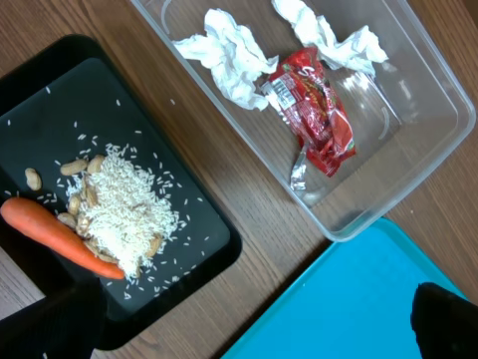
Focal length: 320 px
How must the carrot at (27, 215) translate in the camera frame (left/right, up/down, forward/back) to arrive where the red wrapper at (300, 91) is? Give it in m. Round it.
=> Right by 0.27 m, then up by 0.13 m, then forward by 0.04 m
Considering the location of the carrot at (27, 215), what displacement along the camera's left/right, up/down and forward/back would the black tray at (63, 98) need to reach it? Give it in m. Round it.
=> Left by 0.02 m, then down by 0.12 m, then back by 0.02 m
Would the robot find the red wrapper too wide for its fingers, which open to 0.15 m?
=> Nope
